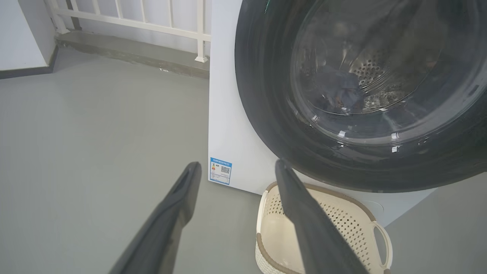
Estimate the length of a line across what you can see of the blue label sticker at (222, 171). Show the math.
Real size ≈ 6.2 cm
Edges: (210, 170), (230, 172)
Size in the image = √((230 - 210)² + (172 - 170)²) = 20 px
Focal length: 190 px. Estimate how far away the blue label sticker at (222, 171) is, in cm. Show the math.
Distance from the camera = focal length · real size / size in the image = 190 · 6.2 / 20 = 58.9 cm
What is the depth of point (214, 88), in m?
0.389
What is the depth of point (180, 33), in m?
1.054
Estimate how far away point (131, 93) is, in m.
0.969
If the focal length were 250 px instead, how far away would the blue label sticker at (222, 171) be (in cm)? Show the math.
Distance from the camera = focal length · real size / size in the image = 250 · 6.2 / 20 = 77.5 cm
